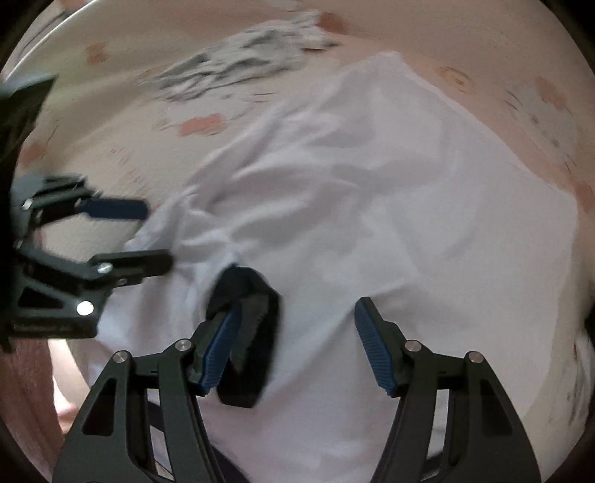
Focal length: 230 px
If I'm looking through this camera, how far away is the spot at pixel (343,421), in centimeters? Round it. Spell it out.
=> Ten centimetres
If I'm looking through this camera, how far away is the spot at pixel (444,224), in centimeters? Round it. Spell it out.
=> Fifteen centimetres
If I'm looking through this camera, how far away is the spot at pixel (157,326), in centimeters? Round it. Spell it out.
=> Thirteen centimetres
